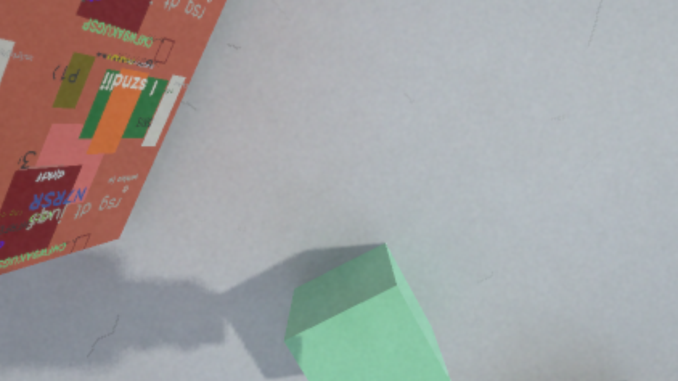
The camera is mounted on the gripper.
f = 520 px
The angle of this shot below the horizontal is 77 deg.
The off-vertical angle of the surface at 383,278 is 0 deg.
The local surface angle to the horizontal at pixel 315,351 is 0 deg.
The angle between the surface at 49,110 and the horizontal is 75 deg.
